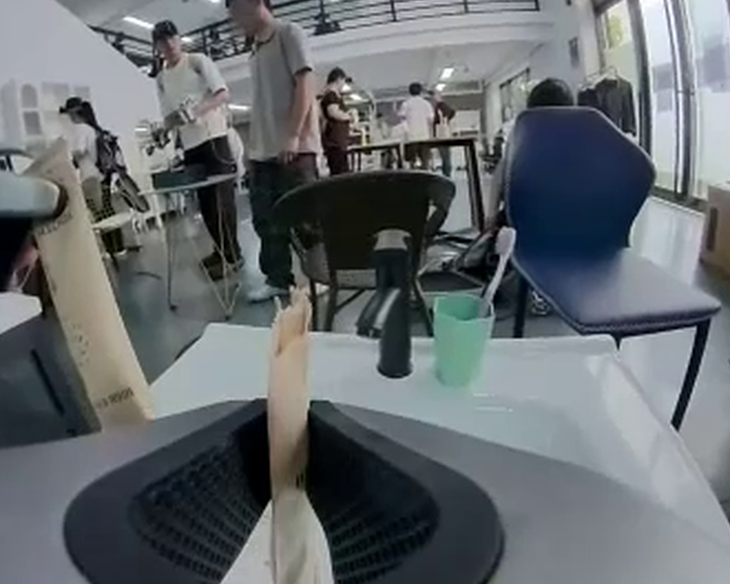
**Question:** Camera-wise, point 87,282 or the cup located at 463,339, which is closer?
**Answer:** point 87,282

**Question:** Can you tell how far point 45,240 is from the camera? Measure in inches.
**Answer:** 6.0

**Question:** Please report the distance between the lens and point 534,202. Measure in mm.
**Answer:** 841

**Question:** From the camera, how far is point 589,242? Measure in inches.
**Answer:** 34.2

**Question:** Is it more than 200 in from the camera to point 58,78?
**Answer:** No

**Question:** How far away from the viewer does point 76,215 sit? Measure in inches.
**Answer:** 6.2

